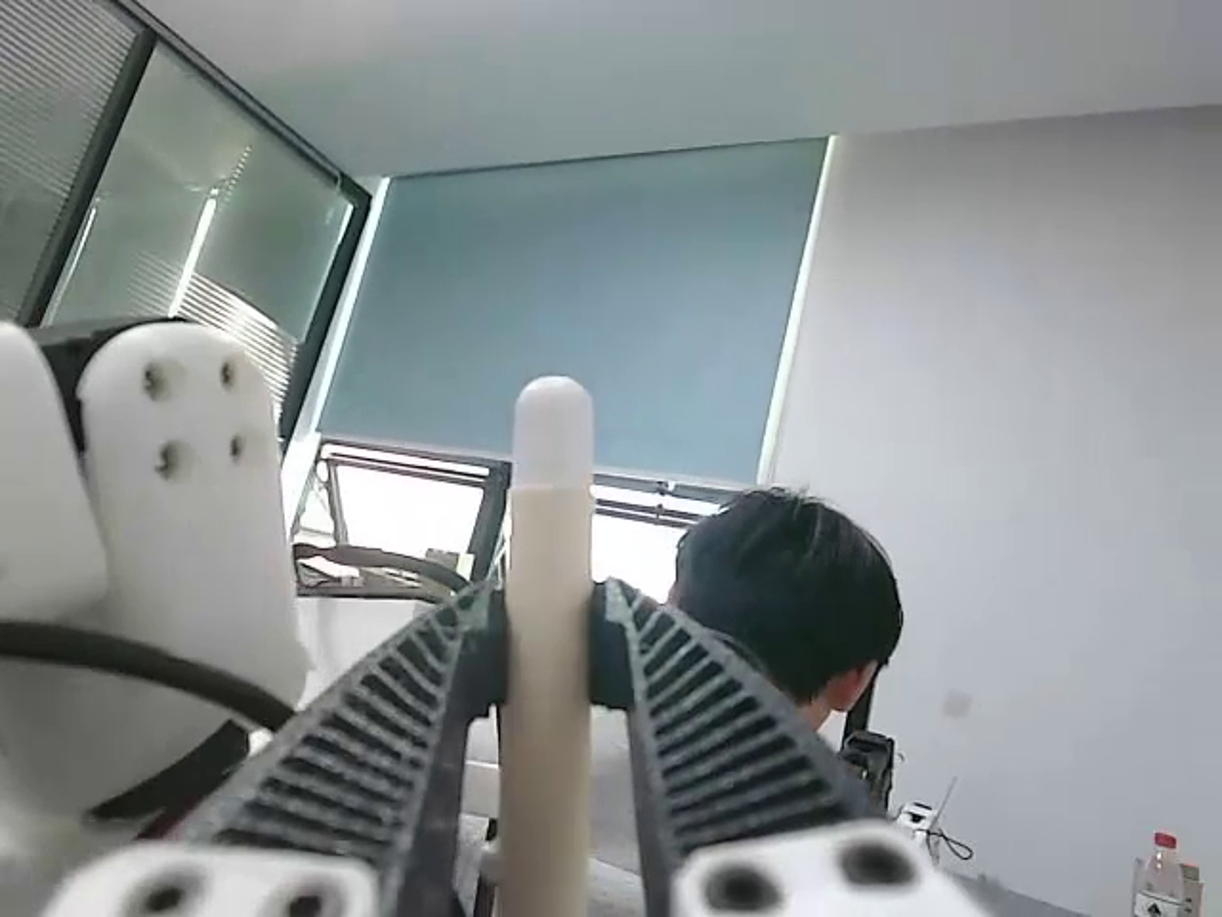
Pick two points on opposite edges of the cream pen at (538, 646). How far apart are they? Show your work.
Actual span ~ 1.2 cm
Edge pixels: (510, 646), (585, 647)
Span in the image = sqrt((585 - 510)**2 + (647 - 646)**2) = 75 px
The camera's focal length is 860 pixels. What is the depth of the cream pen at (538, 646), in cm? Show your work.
Depth = focal length * actual span / span in the image = 860 * 1.2 / 75 = 13.8 cm
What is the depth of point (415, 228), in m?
3.253
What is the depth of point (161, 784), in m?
0.130
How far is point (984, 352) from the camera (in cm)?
209.1
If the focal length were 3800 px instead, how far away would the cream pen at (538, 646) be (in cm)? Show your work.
Depth = focal length * actual span / span in the image = 3800 * 1.2 / 75 = 60.8 cm
